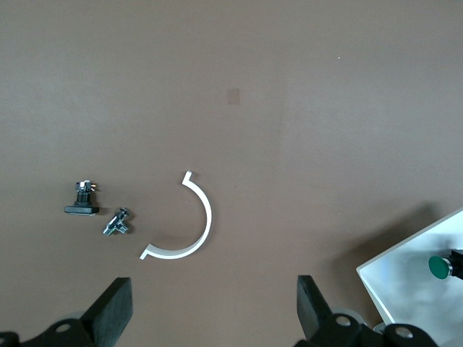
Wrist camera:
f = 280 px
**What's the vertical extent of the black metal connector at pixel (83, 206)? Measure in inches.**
0.9

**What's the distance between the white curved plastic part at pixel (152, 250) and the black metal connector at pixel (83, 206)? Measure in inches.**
6.1

